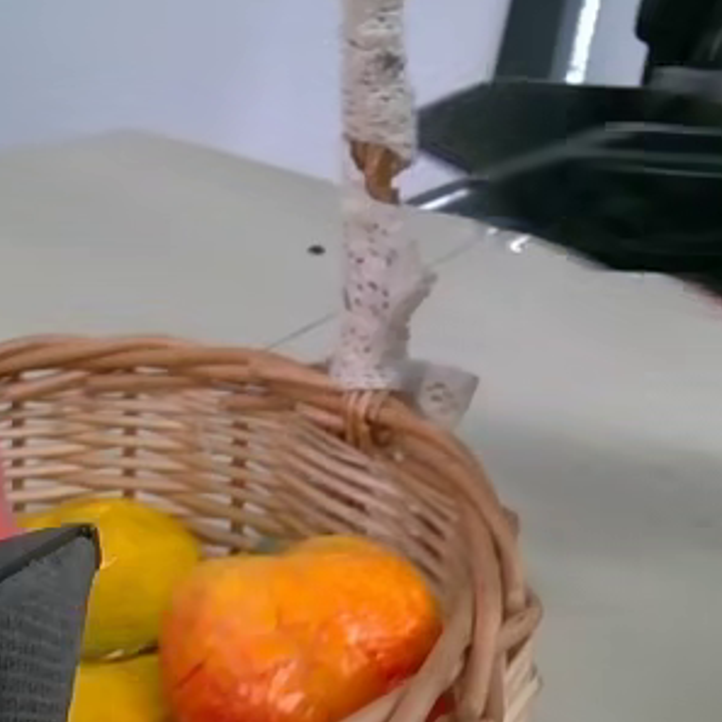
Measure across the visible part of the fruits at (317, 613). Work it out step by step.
Actual size ≈ 5.5 cm
Edges: (168, 705), (404, 560)
Size in the image = √((404 − 168)² + (705 − 560)²) = 277 px
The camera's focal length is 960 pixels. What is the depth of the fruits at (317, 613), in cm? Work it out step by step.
Distance from the camera = focal length × actual size / size in the image = 960 × 5.5 / 277 = 19.1 cm
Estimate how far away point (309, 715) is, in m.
0.170
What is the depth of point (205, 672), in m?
0.180
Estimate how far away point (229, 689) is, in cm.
17.5
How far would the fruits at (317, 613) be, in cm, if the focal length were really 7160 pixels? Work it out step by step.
Distance from the camera = focal length × actual size / size in the image = 7160 × 5.5 / 277 = 142.2 cm
